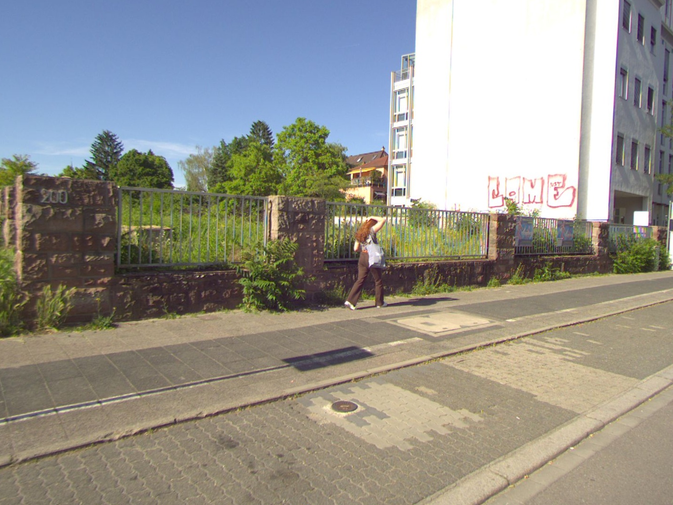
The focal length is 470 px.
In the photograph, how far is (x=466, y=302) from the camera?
909 cm

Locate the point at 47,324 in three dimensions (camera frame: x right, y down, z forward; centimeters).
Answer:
(-348, 83, 571)

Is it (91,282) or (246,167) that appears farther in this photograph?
(246,167)

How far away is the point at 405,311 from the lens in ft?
25.6

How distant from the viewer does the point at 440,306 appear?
8.60 metres

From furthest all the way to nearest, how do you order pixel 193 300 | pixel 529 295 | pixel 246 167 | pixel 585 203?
1. pixel 246 167
2. pixel 585 203
3. pixel 529 295
4. pixel 193 300

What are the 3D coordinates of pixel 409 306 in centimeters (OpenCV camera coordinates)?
(131, 92, 839)

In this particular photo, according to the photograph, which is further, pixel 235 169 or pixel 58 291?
pixel 235 169

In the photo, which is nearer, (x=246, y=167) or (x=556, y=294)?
(x=556, y=294)

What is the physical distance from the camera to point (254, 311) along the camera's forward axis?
7.22 metres

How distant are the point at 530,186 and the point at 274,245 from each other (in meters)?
23.6

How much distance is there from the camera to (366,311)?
25.1ft

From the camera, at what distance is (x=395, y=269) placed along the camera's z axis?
9728mm

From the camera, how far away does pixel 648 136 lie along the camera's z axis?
93.4ft

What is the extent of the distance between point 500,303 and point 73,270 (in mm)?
7232

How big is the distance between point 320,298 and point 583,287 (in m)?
7.68

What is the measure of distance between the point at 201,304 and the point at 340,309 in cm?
222

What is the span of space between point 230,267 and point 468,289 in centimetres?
560

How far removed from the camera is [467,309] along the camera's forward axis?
8.28 metres

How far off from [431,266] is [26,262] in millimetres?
7559

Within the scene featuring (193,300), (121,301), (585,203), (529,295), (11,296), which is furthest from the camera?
(585,203)

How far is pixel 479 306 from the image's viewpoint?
864 centimetres

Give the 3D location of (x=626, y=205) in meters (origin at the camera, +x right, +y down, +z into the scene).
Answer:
(20.78, -3.21, 33.29)
